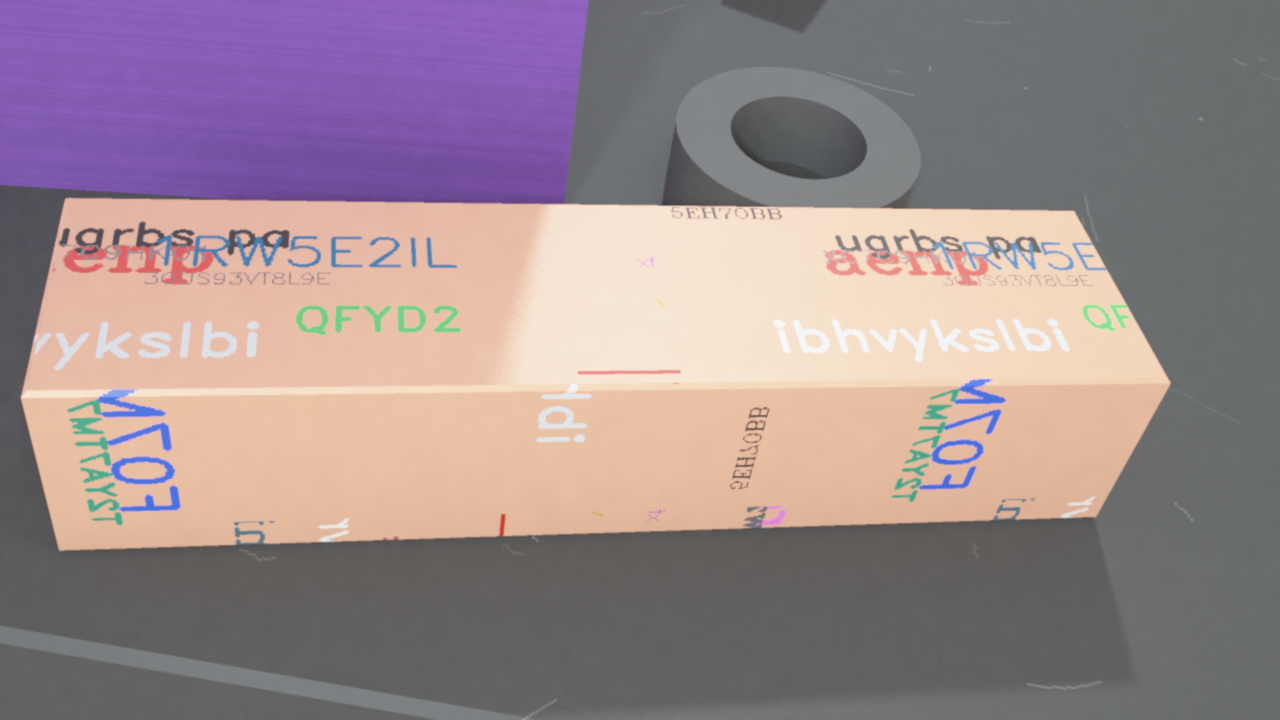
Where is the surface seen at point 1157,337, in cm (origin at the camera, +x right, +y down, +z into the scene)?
(11.7, -0.5, 32.2)

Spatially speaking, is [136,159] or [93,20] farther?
[136,159]

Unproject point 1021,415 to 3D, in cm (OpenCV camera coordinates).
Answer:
(6.8, 1.0, 25.3)

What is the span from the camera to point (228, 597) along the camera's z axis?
0.240 m

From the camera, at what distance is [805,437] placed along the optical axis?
24.8cm

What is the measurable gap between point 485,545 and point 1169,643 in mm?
126

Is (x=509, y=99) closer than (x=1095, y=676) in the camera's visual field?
No

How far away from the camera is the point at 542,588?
25.0 cm

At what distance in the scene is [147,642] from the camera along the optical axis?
232mm

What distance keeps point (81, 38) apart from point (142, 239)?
0.214 ft

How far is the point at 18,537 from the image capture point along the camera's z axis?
0.243 metres

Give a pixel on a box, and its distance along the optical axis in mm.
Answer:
(571, 370), 234 mm

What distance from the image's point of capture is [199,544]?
0.805 ft

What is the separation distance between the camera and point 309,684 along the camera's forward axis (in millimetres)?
231

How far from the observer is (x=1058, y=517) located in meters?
0.277

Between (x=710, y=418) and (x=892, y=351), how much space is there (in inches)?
1.36

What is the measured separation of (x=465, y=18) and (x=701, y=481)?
0.350 ft

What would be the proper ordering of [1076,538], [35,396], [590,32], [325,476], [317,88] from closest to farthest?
[35,396]
[325,476]
[1076,538]
[317,88]
[590,32]
